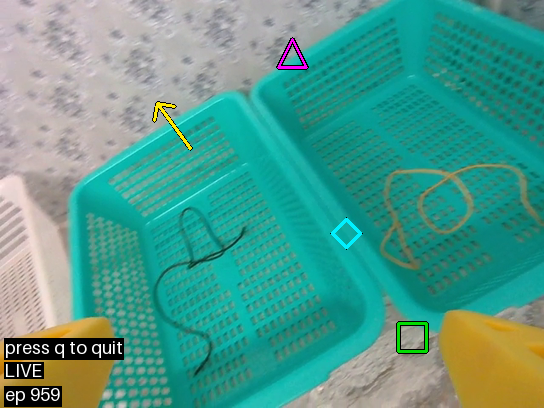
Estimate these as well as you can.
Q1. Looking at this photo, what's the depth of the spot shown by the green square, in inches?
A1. 12.2

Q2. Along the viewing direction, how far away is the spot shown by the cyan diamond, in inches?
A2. 10.7

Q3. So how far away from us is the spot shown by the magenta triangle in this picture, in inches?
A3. 17.9

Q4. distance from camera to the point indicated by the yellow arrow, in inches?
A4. 18.6

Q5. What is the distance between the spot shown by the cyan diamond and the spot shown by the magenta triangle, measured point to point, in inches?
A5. 11.7

